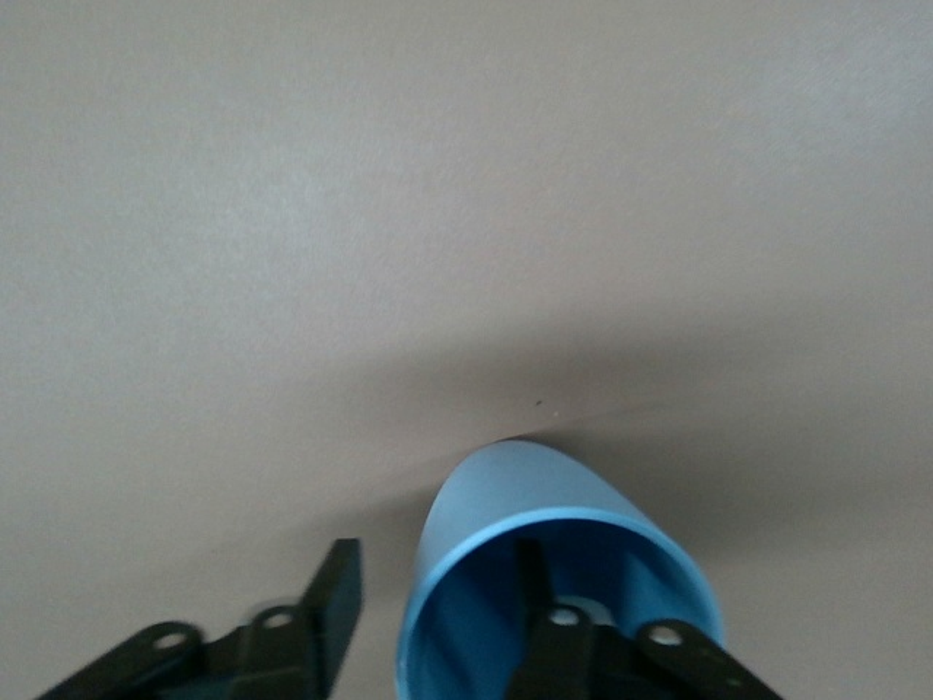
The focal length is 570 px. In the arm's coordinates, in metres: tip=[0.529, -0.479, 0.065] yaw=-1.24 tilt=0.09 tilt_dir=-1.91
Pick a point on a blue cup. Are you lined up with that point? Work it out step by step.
Blue cup: pixel (516, 489)
Going straight down, the gripper lands at: (434, 493)
Error right in the picture ≈ 0.023 m
Error up in the picture ≈ 0.027 m
Picture right, in the arm's axes = (cos(yaw), sin(yaw)) = (cos(-1.24), sin(-1.24)) = (0.325, -0.946)
Picture up, in the arm's axes = (-sin(yaw), cos(yaw)) = (0.946, 0.325)
Move = error right · picture right + error up · picture up = 0.023 · (0.325, -0.946) + 0.027 · (0.946, 0.325) = (0.033, -0.013) m
New position = tip + move = (0.529, -0.479) + (0.033, -0.013) = (0.562, -0.492) m
Distance to move = √(0.033² + (-0.013)²) = 0.035 m
Lined up (within 0.02 m)? 0.035 ≥ 0.02, so no
